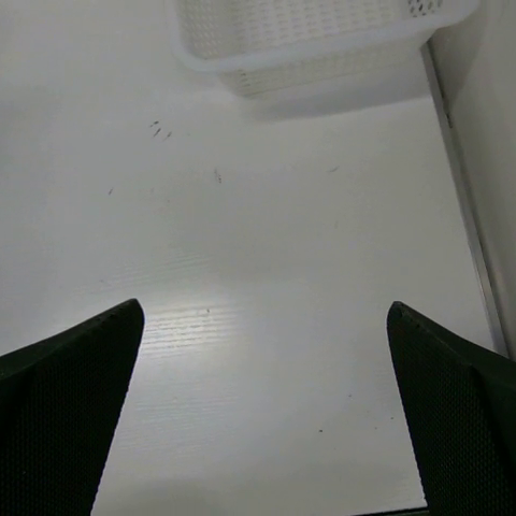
Query: Which direction, left or right, aligns the end effector with the basket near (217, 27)?
Result: left
Query: Looking down the gripper's axis, how far ahead of the tips is the basket in mm? A rough figure will do. Number only.
Result: 389
